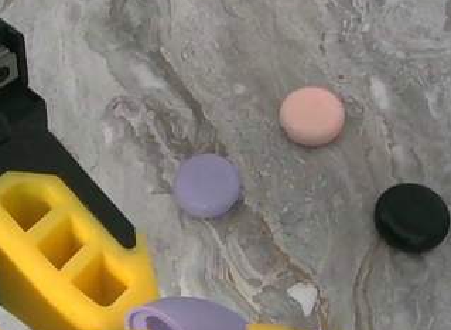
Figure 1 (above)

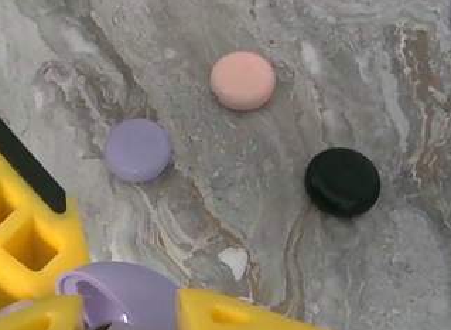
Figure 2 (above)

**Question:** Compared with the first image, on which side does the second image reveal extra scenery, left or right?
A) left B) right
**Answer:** B) right

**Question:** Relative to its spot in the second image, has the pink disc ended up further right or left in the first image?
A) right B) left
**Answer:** A) right

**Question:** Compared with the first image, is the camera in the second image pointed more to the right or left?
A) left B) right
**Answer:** B) right

